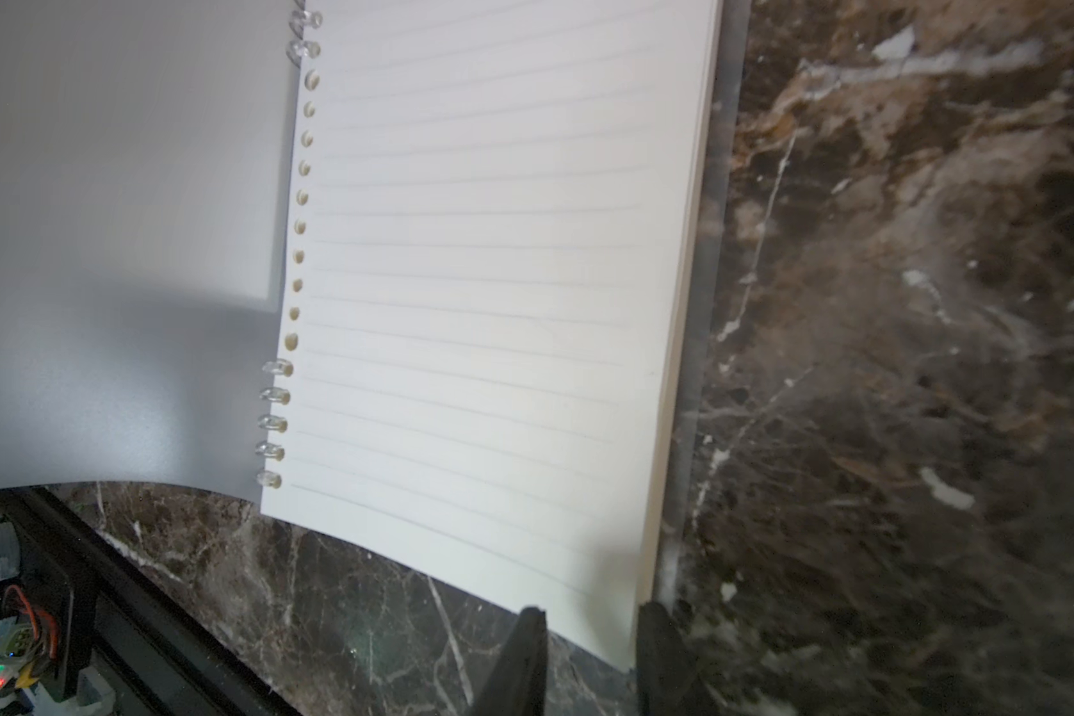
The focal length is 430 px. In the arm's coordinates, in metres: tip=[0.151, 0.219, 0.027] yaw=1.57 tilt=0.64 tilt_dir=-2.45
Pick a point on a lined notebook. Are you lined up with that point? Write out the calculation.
Lined notebook: at (501, 126)
Spot straight below the gripper: (621, 596)
Error right in the picture ≈ -0.036 m
Error up in the picture ≈ 0.120 m
Picture right, in the arm's axes = (cos(yaw), sin(yaw)) = (cos(1.57), sin(1.57)) = (0.001, 1.000)
Picture up, in the arm's axes = (-sin(yaw), cos(yaw)) = (-1.000, 0.001)
Move = error right * picture right + error up * picture up = -0.036 * (0.001, 1.000) + 0.120 * (-1.000, 0.001) = (-0.120, -0.036) m
Goal = tip + move = (0.151, 0.219) + (-0.120, -0.036) = (0.031, 0.183) m
Distance to move = sqrt((-0.120)^2 + (-0.036)^2) = 0.125 m
Lined up (within 0.02 m)? 0.125 >= 0.02, so no
